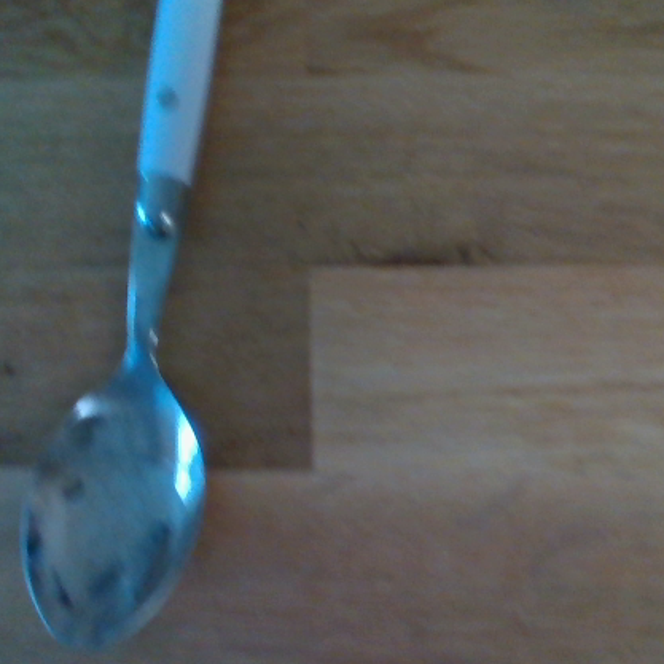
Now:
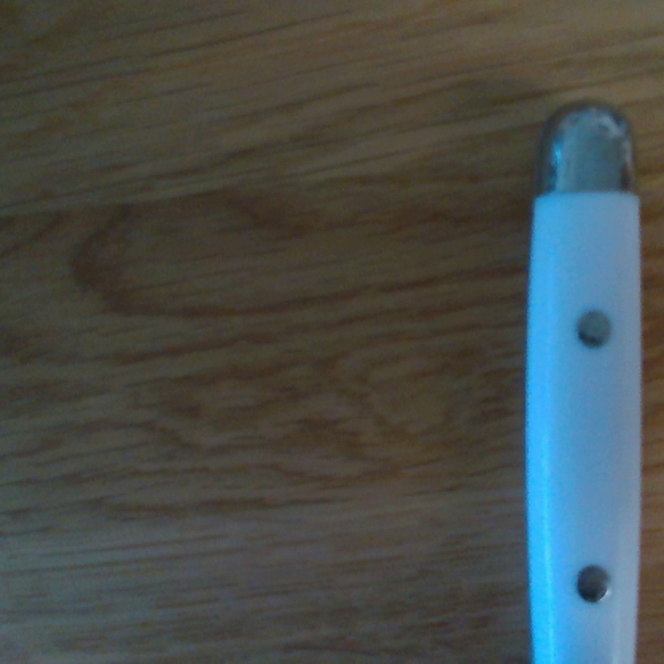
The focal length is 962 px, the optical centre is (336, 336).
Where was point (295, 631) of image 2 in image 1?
[25, 145]
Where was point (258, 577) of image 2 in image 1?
[9, 114]
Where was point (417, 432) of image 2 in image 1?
[109, 42]
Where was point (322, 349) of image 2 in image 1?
out of view
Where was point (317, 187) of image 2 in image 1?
out of view
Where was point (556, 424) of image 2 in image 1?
[163, 19]
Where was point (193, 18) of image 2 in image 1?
out of view
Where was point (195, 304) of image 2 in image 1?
out of view
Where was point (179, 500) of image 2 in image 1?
out of view
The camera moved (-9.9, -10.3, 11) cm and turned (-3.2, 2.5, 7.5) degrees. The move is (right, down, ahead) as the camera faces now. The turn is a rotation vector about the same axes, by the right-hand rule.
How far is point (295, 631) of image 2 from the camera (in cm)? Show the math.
Same point in image 1: (25, 145)
Lens distortion: small
With the camera's turn undone = (25, 145) rotated by (3.2, -2.5, -7.5) degrees = (-53, 132)
Shift in y = 132 - 631 = -499 px
Pixels from centre = 132 - 336 = -204 px
Depth = (focal length × move down - pixels from centre × move ahead) / shift = (962 × (-10.3) - (-204) × 11) / (-499) = (-9908.6 - (-2244)) / (-499) = -7664.6 / (-499) = 15.4 cm
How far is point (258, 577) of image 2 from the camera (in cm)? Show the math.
Same point in image 1: (9, 114)
Lens distortion: small
With the camera's turn undone = (9, 114) rotated by (3.2, -2.5, -7.5) degrees = (-74, 102)
Shift in y = 102 - 577 = -475 px
Pixels from centre = 102 - 336 = -234 px
Depth = (focal length × move down - pixels from centre × move ahead) / shift = (962 × (-10.3) - (-234) × 11) / (-475) = (-9908.6 - (-2574)) / (-475) = -7334.6 / (-475) = 15.4 cm
